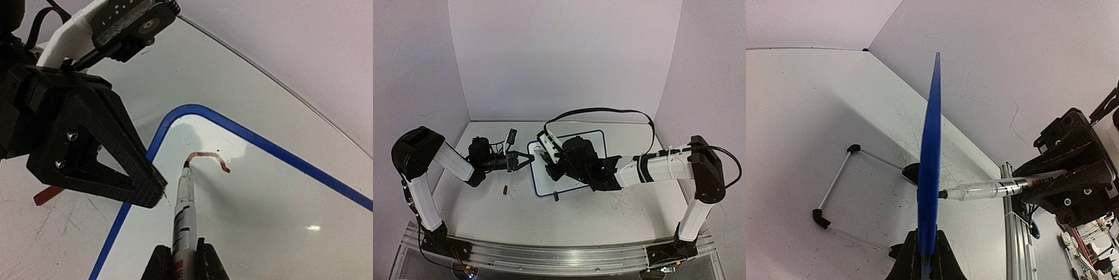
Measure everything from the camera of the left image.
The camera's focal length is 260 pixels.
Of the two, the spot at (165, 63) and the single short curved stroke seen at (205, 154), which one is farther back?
spot at (165, 63)
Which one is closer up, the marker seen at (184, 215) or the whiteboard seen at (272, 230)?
marker
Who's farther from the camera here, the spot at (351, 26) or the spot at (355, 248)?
spot at (351, 26)
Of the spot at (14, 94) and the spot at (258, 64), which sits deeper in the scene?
spot at (258, 64)
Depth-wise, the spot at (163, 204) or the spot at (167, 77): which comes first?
spot at (163, 204)
